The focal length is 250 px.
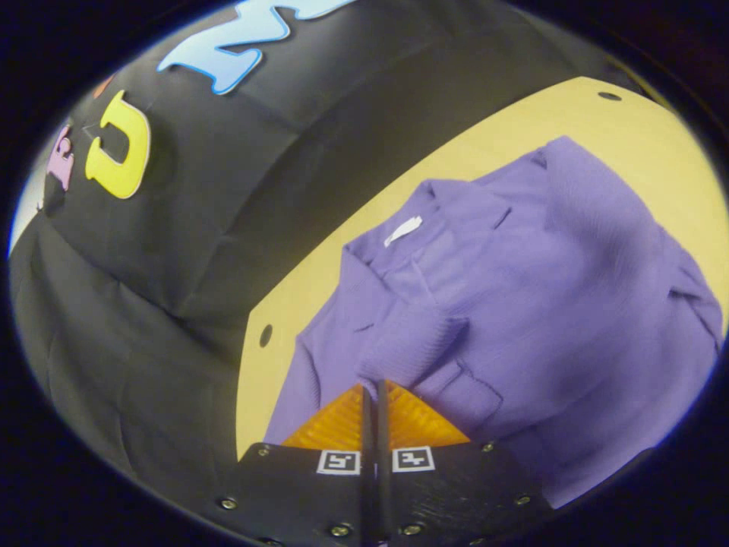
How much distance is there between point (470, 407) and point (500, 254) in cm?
12.8

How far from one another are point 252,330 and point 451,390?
0.56 m

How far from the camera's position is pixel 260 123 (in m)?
0.30

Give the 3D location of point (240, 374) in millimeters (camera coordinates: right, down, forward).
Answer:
(-301, 272, 483)

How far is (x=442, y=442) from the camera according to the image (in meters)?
0.07

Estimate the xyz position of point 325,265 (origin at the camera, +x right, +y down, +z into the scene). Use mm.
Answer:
(-70, -16, 430)

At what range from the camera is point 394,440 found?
2.99 inches

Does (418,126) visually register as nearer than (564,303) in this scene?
No

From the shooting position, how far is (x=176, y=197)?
380mm

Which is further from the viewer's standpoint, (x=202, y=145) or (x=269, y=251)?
(x=269, y=251)

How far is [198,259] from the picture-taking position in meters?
0.52

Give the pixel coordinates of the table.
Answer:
[645, 152]

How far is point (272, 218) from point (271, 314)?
236mm

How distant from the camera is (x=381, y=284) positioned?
263 mm

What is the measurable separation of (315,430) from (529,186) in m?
0.26

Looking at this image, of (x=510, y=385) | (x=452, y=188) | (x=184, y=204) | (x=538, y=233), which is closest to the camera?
(x=510, y=385)

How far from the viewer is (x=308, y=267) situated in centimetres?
48.2

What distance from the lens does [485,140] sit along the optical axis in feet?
0.96
